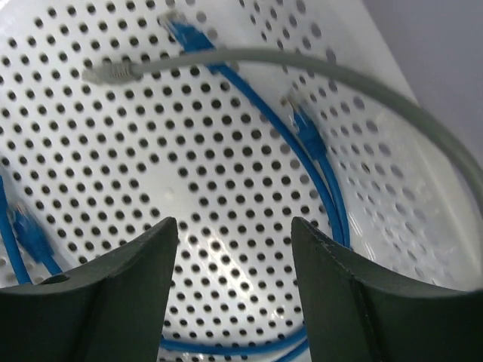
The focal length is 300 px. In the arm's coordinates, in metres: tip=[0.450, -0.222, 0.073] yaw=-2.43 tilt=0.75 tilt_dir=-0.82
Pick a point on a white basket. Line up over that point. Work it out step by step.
White basket: at (106, 161)
Going straight down, the gripper lands at: (237, 204)
Offset right in the image ≈ -0.086 m
Offset up in the image ≈ 0.028 m
Image right, in the arm's axes = (cos(yaw), sin(yaw)) = (cos(-2.43), sin(-2.43)) = (-0.757, -0.653)
Image up, in the arm's axes = (-sin(yaw), cos(yaw)) = (0.653, -0.757)
Move = offset right · image right + offset up · image up = -0.086 · (-0.757, -0.653) + 0.028 · (0.653, -0.757) = (0.083, 0.035) m
Goal = tip + move = (0.450, -0.222) + (0.083, 0.035) = (0.533, -0.187) m
Distance to move = √(0.083² + 0.035²) = 0.090 m
Lined up to begin with (within 0.02 m)? 0.090 ≥ 0.02, so no
